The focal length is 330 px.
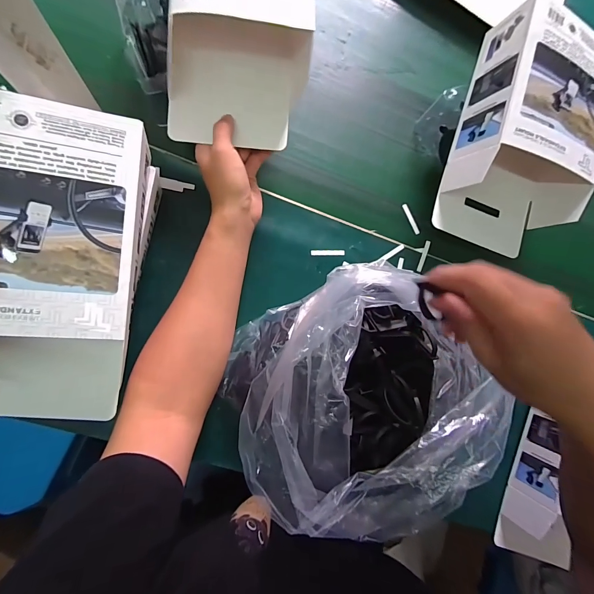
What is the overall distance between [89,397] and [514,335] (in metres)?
0.412

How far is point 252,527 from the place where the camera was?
0.982ft

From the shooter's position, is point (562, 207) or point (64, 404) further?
point (562, 207)

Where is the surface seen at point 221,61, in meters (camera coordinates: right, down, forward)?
(-0.077, -0.239, 0.334)

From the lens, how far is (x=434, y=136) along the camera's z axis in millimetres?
470

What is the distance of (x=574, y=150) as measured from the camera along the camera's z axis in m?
0.360

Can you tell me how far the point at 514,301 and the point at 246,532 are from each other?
28.5 centimetres

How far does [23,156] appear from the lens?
237 millimetres

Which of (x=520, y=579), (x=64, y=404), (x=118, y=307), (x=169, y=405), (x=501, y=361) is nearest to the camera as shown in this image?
(x=501, y=361)

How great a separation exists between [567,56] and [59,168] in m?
0.514

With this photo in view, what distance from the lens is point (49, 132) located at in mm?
242

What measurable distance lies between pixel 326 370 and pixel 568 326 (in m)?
0.190

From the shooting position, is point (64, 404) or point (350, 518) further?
point (64, 404)

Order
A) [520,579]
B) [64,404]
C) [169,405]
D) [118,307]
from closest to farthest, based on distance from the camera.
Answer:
[118,307], [169,405], [64,404], [520,579]

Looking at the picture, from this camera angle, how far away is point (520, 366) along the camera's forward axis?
0.209m

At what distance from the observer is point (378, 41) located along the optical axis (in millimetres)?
485

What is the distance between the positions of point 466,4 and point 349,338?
21.56 inches

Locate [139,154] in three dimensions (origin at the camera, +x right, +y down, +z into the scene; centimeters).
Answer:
(-12.7, -11.4, 26.4)

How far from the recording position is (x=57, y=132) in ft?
0.800

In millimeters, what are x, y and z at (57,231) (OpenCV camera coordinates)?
(-176, -48, 242)

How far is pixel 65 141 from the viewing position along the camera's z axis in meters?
0.245

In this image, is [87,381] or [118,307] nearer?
[118,307]

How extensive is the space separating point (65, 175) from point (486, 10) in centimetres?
61.7
